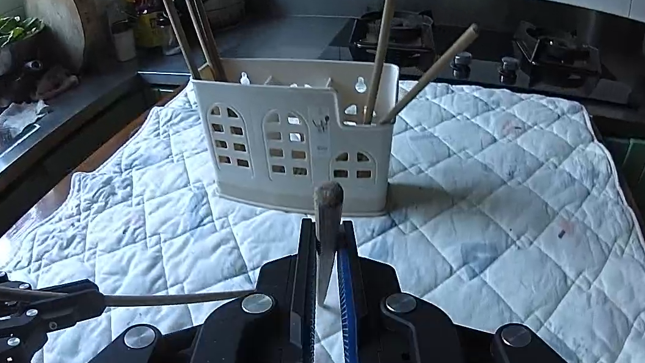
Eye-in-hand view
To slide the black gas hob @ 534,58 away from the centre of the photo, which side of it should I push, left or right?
left
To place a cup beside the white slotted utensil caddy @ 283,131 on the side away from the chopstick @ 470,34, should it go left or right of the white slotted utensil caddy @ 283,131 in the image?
left
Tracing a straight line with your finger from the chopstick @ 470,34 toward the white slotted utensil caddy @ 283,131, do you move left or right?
left
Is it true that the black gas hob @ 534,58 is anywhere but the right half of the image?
no
